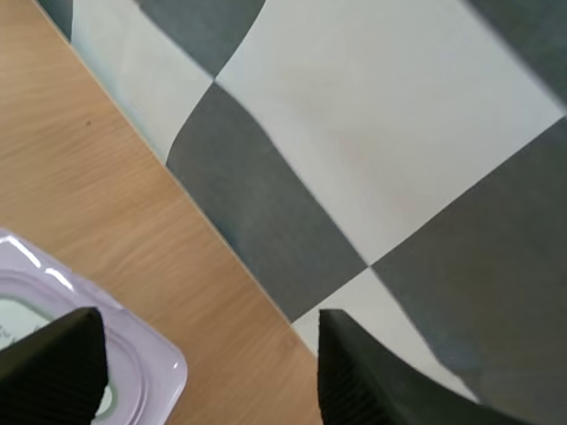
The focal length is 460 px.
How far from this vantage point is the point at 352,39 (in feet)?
0.69

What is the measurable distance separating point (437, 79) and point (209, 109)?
0.17 meters

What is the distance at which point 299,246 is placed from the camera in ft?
1.01

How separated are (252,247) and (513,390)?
180mm

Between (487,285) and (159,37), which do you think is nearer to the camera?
(487,285)

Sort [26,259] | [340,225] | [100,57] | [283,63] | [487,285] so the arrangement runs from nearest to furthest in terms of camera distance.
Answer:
[26,259], [487,285], [283,63], [340,225], [100,57]

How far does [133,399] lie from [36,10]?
343 mm

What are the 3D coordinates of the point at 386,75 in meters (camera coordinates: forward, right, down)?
(0.201, 0.045, -0.060)

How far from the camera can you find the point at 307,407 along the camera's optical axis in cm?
30.5

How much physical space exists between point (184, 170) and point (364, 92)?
172 mm

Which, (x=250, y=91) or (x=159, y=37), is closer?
(x=250, y=91)

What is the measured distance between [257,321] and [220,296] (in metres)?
0.03

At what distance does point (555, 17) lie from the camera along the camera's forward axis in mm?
137

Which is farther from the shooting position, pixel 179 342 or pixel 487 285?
pixel 179 342

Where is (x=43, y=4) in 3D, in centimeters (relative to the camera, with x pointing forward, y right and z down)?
(39.1, -21.1, -18.4)

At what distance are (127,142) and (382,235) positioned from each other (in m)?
0.21

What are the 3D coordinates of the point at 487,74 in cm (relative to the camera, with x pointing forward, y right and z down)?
(16.0, 7.0, -4.8)

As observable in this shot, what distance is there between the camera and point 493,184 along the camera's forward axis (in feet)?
0.59

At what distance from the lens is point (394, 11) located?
184mm

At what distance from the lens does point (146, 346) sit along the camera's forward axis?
201 millimetres

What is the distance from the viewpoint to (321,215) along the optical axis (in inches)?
11.29

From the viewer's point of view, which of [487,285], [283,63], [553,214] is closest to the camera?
[553,214]

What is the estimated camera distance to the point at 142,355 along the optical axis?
19.9cm
